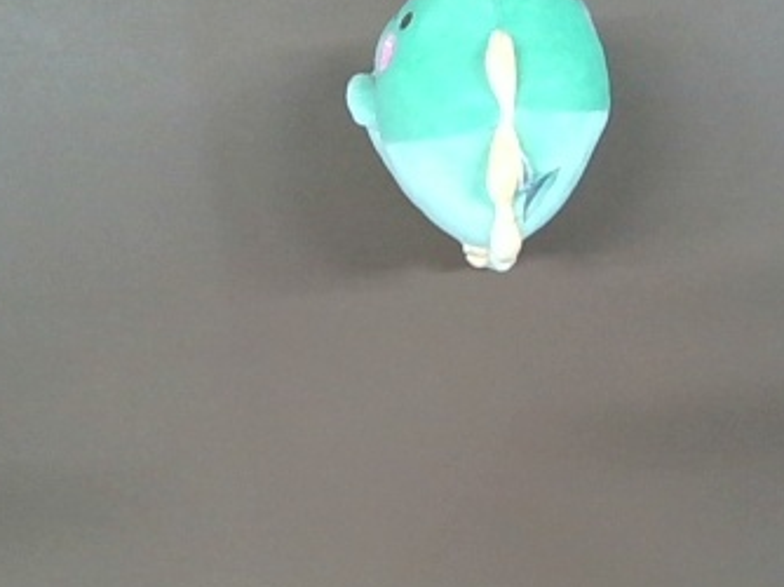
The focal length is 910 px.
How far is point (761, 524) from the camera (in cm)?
60.7
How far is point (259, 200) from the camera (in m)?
0.554
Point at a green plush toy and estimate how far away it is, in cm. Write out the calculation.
Position in the image: (480, 104)
Endpoints: (395, 19), (581, 177)
Apparent size = sqrt((581 - 395)^2 + (177 - 19)^2) = 244 px
True size: about 10.5 cm
Depth = focal length * true size / apparent size = 910 * 10.5 / 244 = 39.2 cm
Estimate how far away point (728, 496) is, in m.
0.602
